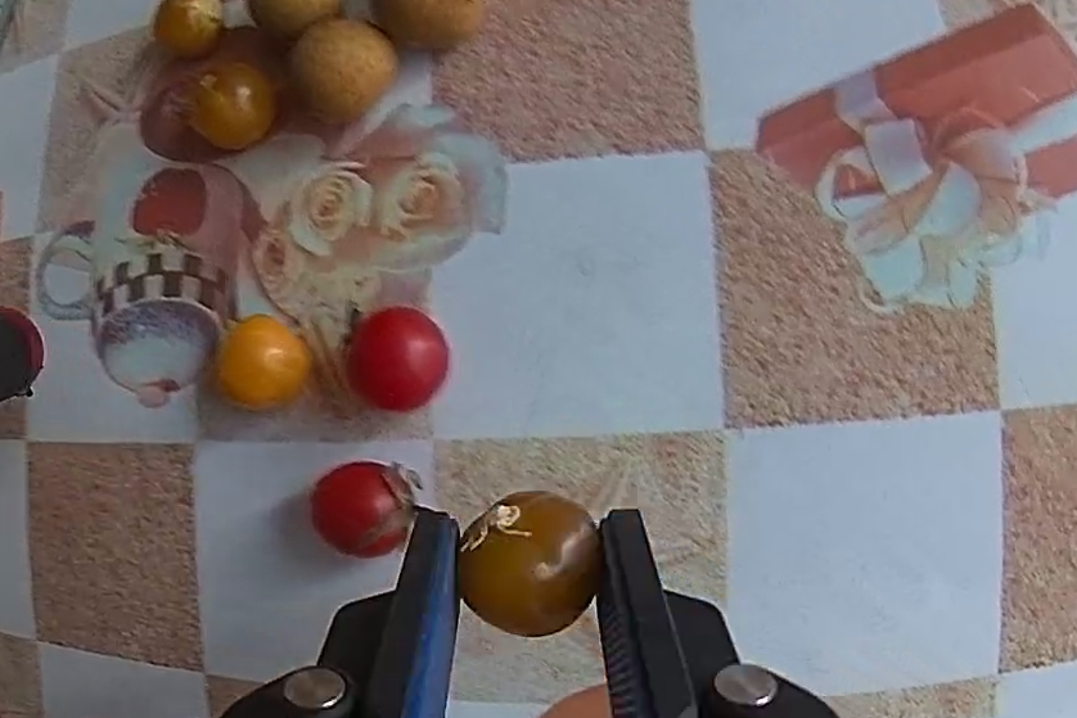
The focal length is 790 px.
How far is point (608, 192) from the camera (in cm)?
18.1
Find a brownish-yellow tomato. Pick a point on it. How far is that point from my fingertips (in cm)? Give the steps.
Where the fingertips would meet: pixel (530, 557), depth ≈ 12.9 cm
Brownish-yellow tomato: pixel (528, 560), depth ≈ 10.5 cm
Forward = object depth - fingertip depth = 10.5 - 12.9 = -2.4 cm
Right of the fingertips ≈ 0.0 cm
Down from the fingertips ≈ -0.6 cm
Total distance = √(forward² + right² + down²) = √((-2.4)² + 0.0² + (-0.6)²) = 2.5 cm
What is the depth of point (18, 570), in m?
0.202
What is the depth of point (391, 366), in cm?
16.7
